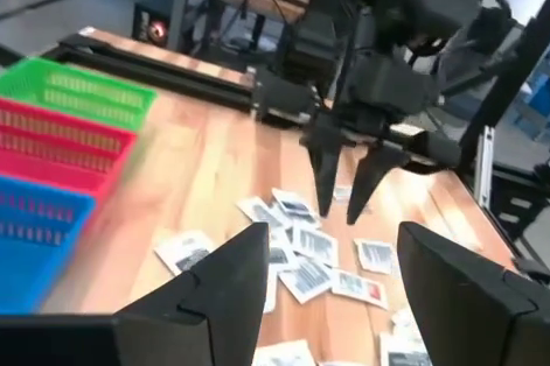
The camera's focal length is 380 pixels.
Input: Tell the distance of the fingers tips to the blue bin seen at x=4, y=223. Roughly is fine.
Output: 31 centimeters
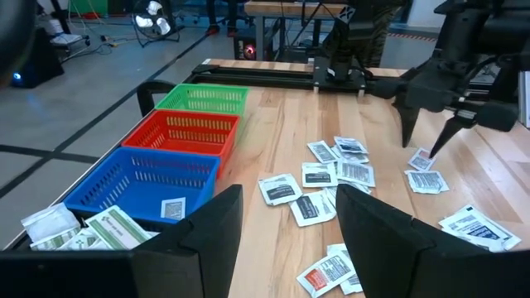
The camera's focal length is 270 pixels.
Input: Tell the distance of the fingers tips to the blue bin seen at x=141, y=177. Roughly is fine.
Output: 35 centimeters
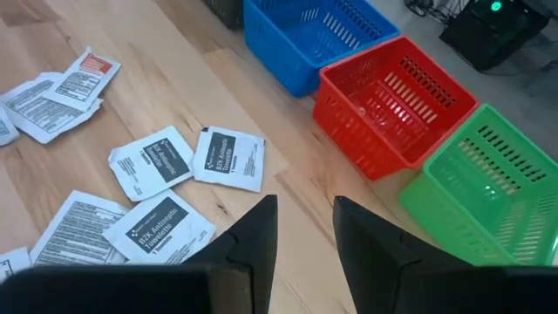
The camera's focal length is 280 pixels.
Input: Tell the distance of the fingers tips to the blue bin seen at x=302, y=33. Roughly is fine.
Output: 30 centimeters
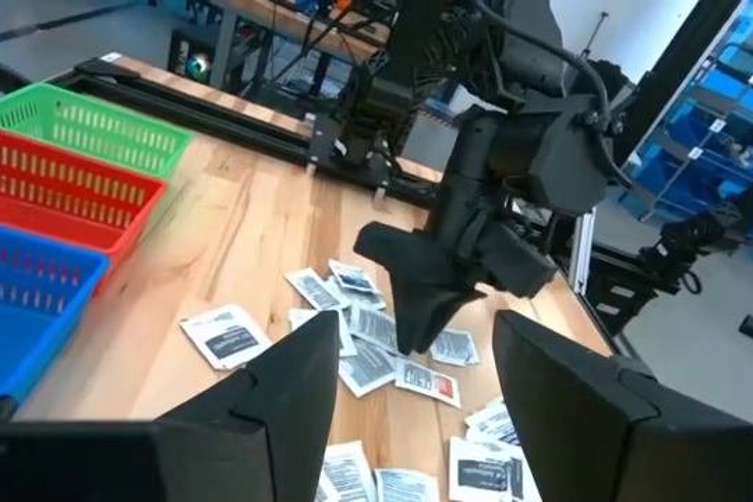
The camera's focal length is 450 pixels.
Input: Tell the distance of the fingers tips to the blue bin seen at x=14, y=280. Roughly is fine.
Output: 30 centimeters
